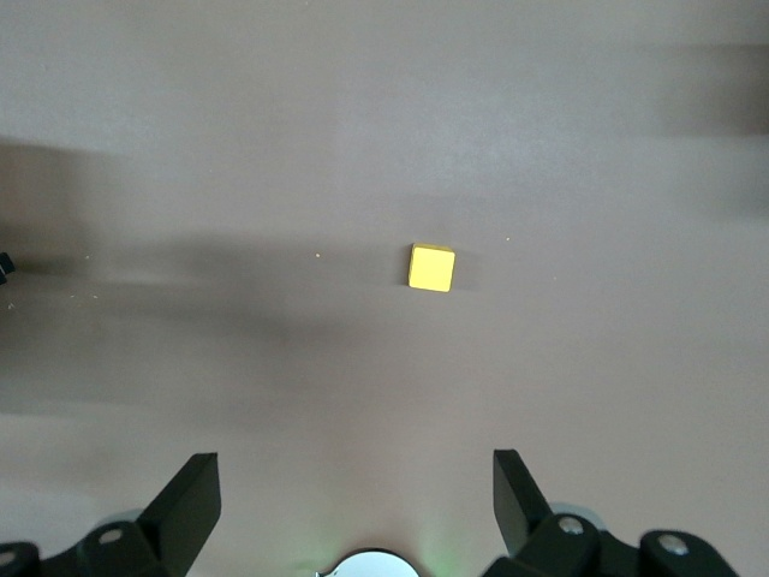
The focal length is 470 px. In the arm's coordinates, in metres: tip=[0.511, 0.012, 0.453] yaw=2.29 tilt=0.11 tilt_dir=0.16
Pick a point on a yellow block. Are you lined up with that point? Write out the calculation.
Yellow block: pixel (430, 271)
Going straight down, the gripper lands at: (395, 263)
Offset right in the picture ≈ 0.045 m
Offset up in the picture ≈ -0.003 m
Picture right, in the arm's axes = (cos(yaw), sin(yaw)) = (cos(2.29), sin(2.29)) = (-0.659, 0.752)
Picture up, in the arm's axes = (-sin(yaw), cos(yaw)) = (-0.752, -0.659)
Move = offset right × picture right + offset up × picture up = 0.045 × (-0.659, 0.752) + (-0.003) × (-0.752, -0.659) = (-0.027, 0.036) m
New position = tip + move = (0.511, 0.012) + (-0.027, 0.036) = (0.484, 0.048) m
Length of the move = √((-0.027)² + 0.036²) = 0.045 m
Lined up (within 0.02 m)? 0.045 ≥ 0.02, so no
